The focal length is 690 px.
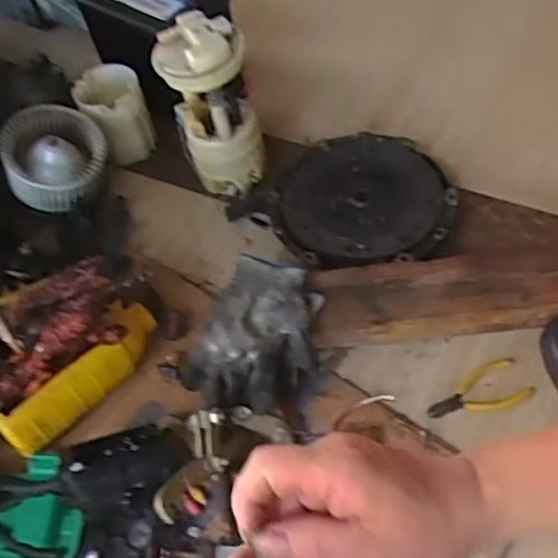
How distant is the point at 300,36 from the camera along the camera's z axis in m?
1.22

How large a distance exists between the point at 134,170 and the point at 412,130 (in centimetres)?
44.7

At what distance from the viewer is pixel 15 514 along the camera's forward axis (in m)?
0.77

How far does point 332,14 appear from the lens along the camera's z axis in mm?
1195

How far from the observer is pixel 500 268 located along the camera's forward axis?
2.771 ft

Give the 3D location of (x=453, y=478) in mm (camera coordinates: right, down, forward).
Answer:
(87, 100, 346)

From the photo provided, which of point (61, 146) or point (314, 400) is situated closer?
point (314, 400)

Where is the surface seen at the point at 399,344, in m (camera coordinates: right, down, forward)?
(0.148, 0.081, 0.853)

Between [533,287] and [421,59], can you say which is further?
[421,59]

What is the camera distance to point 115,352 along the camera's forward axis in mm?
810

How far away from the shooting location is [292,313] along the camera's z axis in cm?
79.6

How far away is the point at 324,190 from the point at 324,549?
692 mm

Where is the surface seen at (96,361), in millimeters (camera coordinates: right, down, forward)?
(-215, 97, 800)

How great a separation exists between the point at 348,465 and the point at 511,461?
8.4cm

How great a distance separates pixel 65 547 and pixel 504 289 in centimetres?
58.3

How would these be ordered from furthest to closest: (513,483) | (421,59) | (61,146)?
1. (421,59)
2. (61,146)
3. (513,483)

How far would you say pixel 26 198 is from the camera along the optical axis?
3.232 ft

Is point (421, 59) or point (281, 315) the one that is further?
point (421, 59)

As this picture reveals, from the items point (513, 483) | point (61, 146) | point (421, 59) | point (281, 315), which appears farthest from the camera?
point (421, 59)

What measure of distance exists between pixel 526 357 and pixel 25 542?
2.031 ft

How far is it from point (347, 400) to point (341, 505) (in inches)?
19.17

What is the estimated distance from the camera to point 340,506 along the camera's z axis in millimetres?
333

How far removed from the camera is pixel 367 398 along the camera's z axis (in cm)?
80.6
